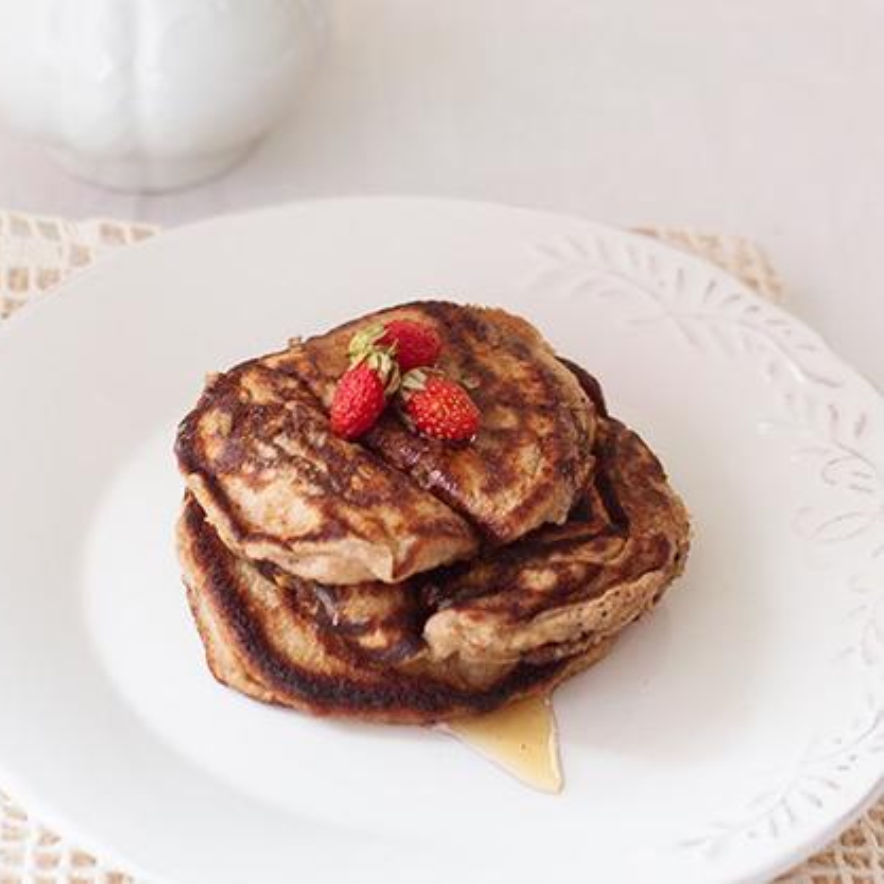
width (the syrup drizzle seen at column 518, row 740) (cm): 2.3
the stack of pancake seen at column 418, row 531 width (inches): 4.2
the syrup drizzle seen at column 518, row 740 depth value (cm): 66.6
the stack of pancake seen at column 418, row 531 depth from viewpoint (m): 0.663
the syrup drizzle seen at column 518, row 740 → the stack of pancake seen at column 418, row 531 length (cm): 4.9
